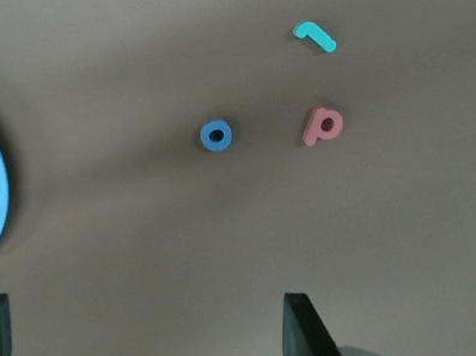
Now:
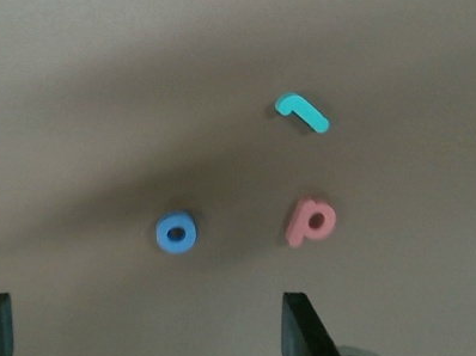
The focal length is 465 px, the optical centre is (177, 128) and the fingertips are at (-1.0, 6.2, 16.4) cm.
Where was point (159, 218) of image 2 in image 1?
[203, 123]
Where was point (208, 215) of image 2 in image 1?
[241, 120]
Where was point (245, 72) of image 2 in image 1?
[269, 4]
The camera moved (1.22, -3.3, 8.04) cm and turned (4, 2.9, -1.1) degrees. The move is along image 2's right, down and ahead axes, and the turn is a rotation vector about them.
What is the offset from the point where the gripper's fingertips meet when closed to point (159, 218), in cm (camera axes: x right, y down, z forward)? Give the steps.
Match in image 1: (203, 123)
Lens distortion: small
Without the rotation = (203, 123) rotated by (-4, -2.9, 1.1) degrees = (179, 156)
Disparity in y = 156 - 218 = -62 px
Pixels from centre = 156 - 128 = 28 px
Depth = (focal length * move down - pixels from centre * move ahead) / disparity = (465 * (-3.3) - 28 * 8.04) / (-62) = (-1534.5 - 225.12) / (-62) = -1759.62 / (-62) = 28.4 cm
Right of the camera = (x - centre x) * depth / focal length = (159 - 177) * 28.4 / 465 = -1.1 cm
Down from the camera = (y - centre y) * depth / focal length = (218 - 128) * 28.4 / 465 = 5.5 cm
From the fingertips = (right, down, depth) - fingertips = (-1.1, 5.5, 28.4) - (-1.0, 6.2, 16.4) = (-0.1, -0.7, 12.0) cm
Is that point where the fingertips would close? no
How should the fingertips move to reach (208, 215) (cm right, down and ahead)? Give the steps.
Match in image 1: (241, 120)
Lens distortion: small
Without the rotation = (241, 120) rotated by (-4, -2.9, 1.1) degrees = (217, 153)
Disparity in y = 153 - 215 = -62 px
Pixels from centre = 153 - 128 = 25 px
Depth = (focal length * move down - pixels from centre * move ahead) / disparity = (465 * (-3.3) - 25 * 8.04) / (-62) = (-1534.5 - 201) / (-62) = -1735.5 / (-62) = 28.0 cm
Right of the camera = (x - centre x) * depth / focal length = (208 - 177) * 28.0 / 465 = 1.9 cm
Down from the camera = (y - centre y) * depth / focal length = (215 - 128) * 28.0 / 465 = 5.2 cm
From the fingertips = (right, down, depth) - fingertips = (1.9, 5.2, 28.0) - (-1.0, 6.2, 16.4) = (2.9, -1.0, 11.6) cm
Is that point where the fingertips would close? no
